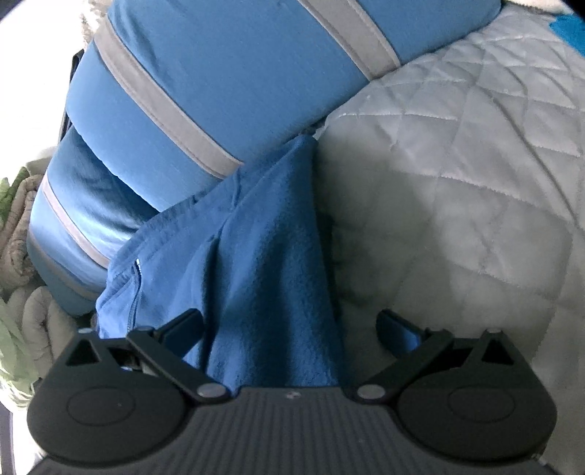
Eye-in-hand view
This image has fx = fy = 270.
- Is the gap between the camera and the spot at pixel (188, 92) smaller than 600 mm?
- Yes
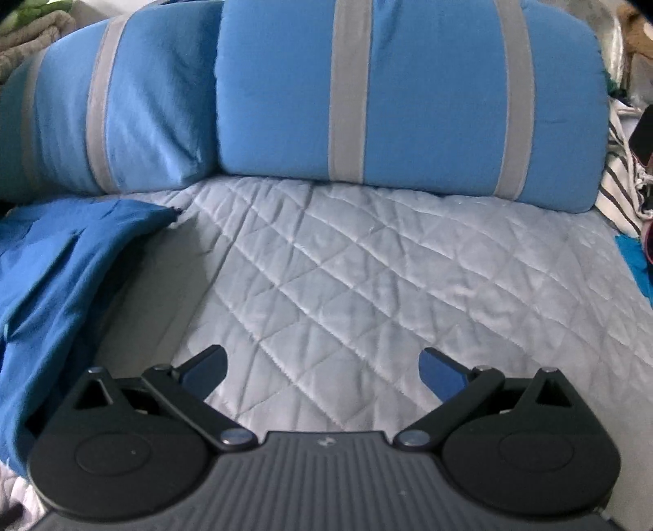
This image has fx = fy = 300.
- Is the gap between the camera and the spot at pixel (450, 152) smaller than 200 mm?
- No
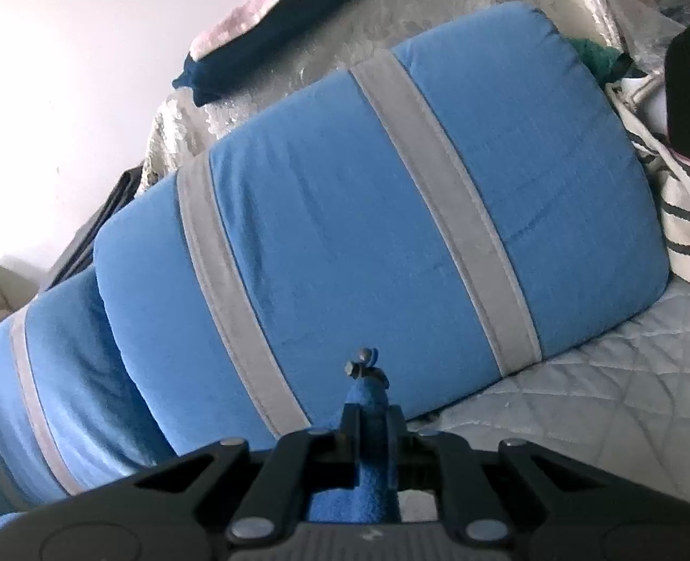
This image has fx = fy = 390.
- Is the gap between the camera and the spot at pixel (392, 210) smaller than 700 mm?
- Yes
